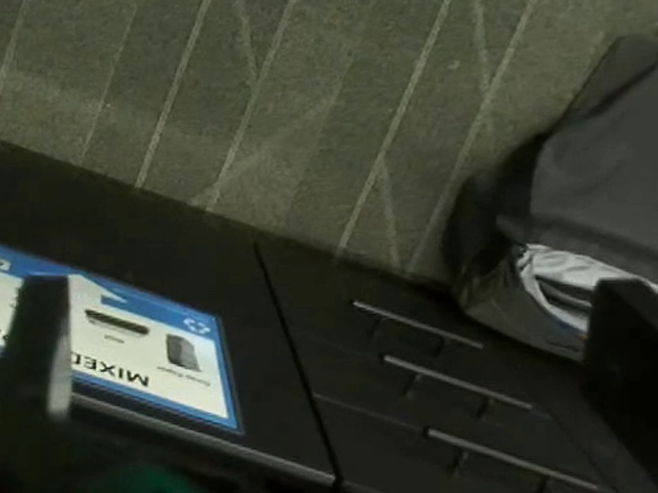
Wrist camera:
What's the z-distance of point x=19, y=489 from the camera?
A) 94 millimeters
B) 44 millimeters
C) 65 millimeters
A) 94 millimeters
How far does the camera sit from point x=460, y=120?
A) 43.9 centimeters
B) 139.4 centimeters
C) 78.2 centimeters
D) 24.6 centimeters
B) 139.4 centimeters
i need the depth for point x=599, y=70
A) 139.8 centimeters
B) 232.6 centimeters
A) 139.8 centimeters
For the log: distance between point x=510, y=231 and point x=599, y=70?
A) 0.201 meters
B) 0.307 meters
B) 0.307 meters
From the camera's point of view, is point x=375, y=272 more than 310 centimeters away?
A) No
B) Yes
A) No
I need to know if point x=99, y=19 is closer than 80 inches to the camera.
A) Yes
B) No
A) Yes
